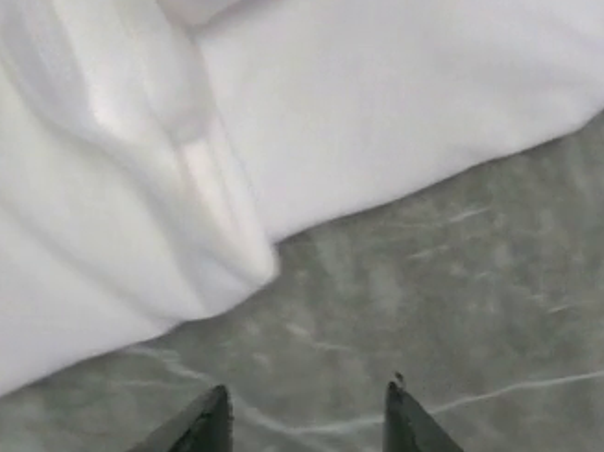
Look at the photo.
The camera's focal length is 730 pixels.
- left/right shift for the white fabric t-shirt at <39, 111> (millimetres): left 83
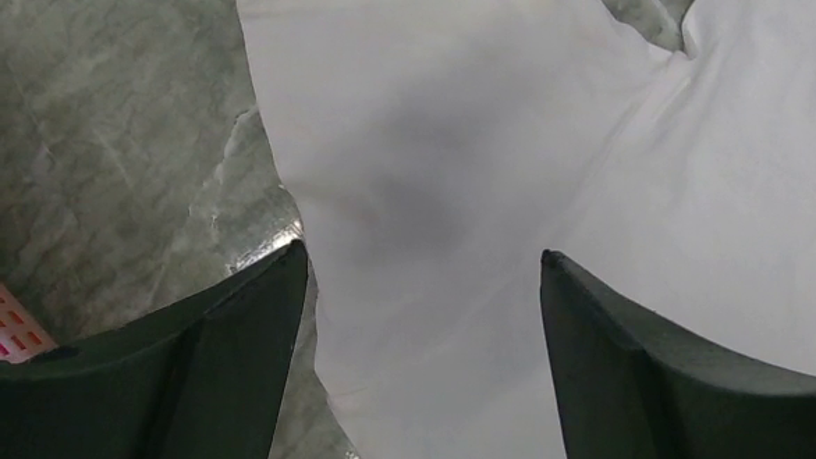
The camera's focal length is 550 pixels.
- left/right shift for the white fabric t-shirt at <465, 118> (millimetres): right 15
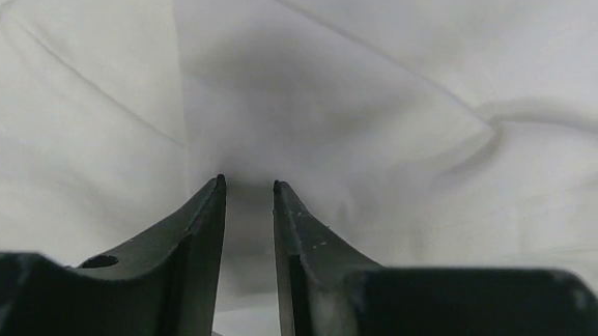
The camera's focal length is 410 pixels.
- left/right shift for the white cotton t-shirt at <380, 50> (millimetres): right 50
